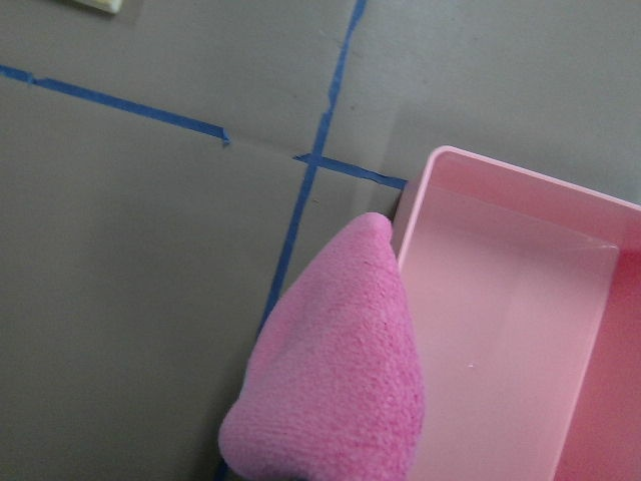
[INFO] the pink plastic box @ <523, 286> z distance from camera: 44.9 cm
